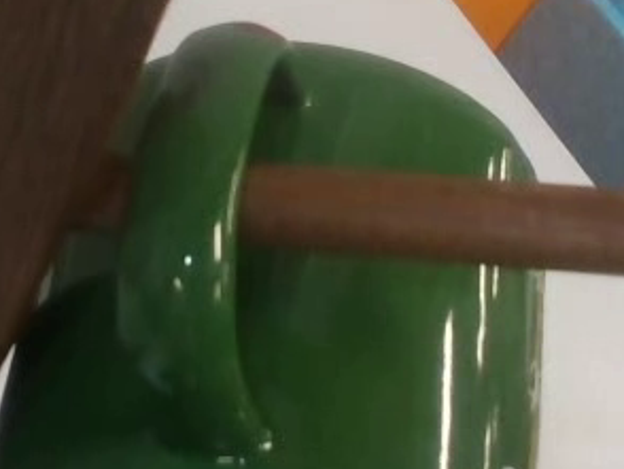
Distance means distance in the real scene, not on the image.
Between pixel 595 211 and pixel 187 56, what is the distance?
0.166 ft

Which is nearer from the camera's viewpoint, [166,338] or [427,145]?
[166,338]

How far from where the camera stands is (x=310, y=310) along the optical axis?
0.163m

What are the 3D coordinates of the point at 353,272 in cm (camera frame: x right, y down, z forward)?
(0.5, 0.5, 16.8)

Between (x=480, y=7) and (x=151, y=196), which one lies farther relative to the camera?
(x=480, y=7)

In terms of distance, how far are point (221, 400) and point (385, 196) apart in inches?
1.15

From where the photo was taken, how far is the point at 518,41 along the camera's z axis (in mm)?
1013

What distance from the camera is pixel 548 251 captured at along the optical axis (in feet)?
0.436

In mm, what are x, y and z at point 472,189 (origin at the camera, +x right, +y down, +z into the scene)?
(17, -5, 136)

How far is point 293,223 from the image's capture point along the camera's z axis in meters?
0.137

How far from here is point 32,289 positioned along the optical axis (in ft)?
0.484

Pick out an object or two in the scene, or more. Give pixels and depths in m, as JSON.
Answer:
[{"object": "green mug", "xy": [323, 414], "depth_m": 0.156}]

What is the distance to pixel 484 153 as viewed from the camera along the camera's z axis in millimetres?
183

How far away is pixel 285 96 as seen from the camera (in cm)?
17.2

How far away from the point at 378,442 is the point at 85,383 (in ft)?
0.123

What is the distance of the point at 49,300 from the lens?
17.1 centimetres

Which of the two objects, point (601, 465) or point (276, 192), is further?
point (601, 465)

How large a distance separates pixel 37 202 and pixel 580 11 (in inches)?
34.55
